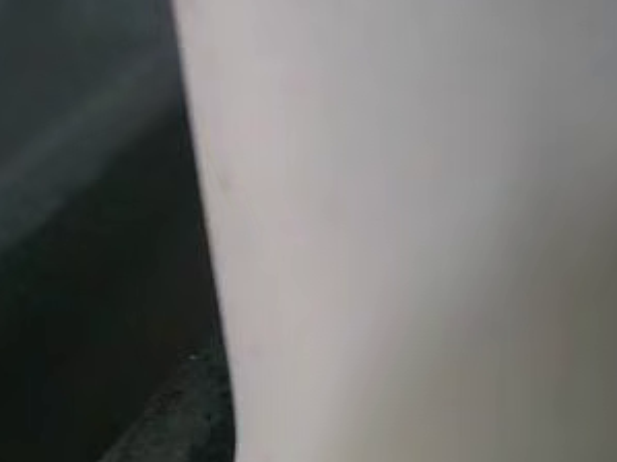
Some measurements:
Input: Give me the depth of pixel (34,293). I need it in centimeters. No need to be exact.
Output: 20 centimeters
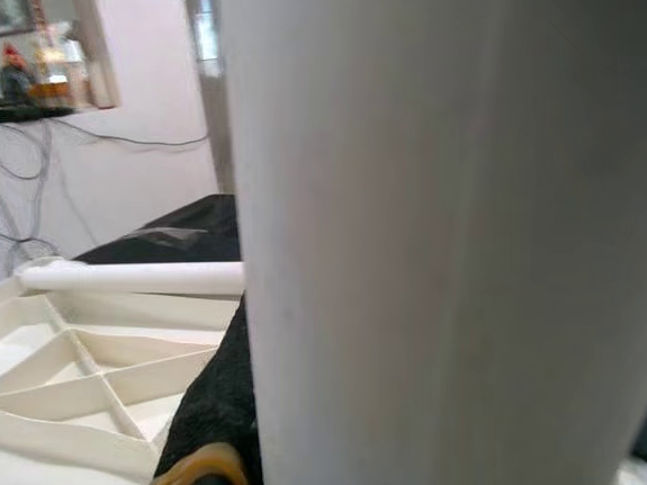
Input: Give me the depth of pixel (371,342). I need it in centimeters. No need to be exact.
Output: 5 centimeters
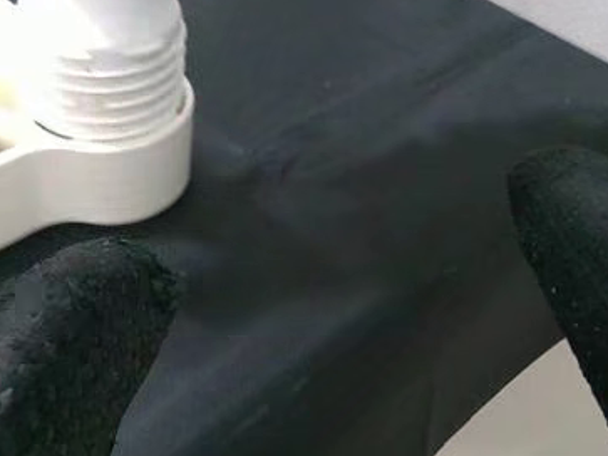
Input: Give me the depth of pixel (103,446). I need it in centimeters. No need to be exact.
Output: 8 centimeters
